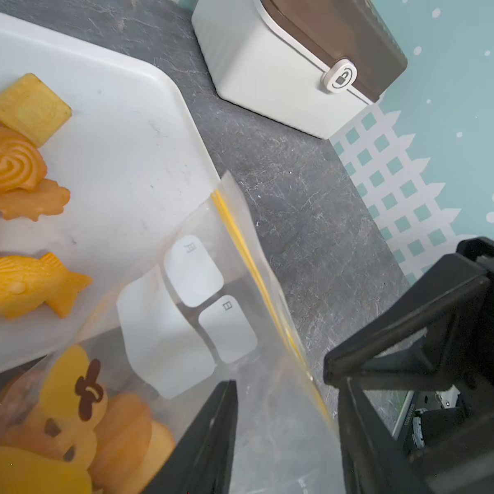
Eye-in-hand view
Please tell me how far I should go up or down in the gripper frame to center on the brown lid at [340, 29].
up 6.3in

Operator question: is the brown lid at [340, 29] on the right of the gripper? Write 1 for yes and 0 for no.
1

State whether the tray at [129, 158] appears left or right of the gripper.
left

